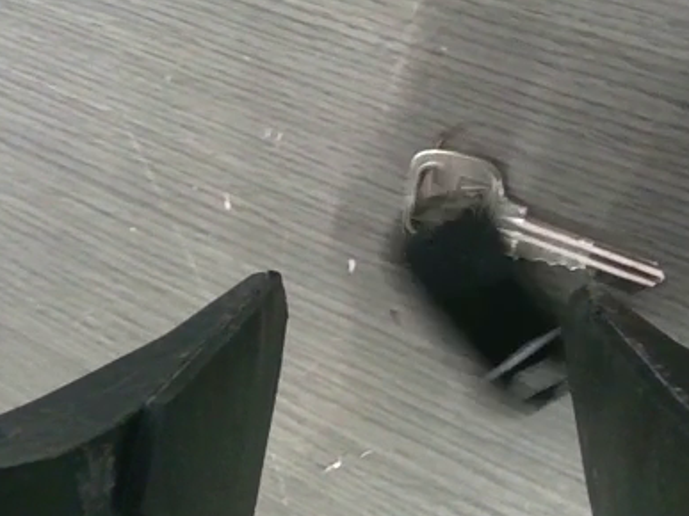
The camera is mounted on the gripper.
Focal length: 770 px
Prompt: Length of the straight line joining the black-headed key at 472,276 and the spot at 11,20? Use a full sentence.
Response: The black-headed key at 472,276 and the spot at 11,20 are 13.3 cm apart.

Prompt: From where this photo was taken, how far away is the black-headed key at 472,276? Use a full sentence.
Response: Seen from the camera, the black-headed key at 472,276 lies at a depth of 15.9 cm.

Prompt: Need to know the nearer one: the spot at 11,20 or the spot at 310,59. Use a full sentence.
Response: Comparing the spot at 11,20 with the spot at 310,59, the nearer to the camera is the spot at 310,59.

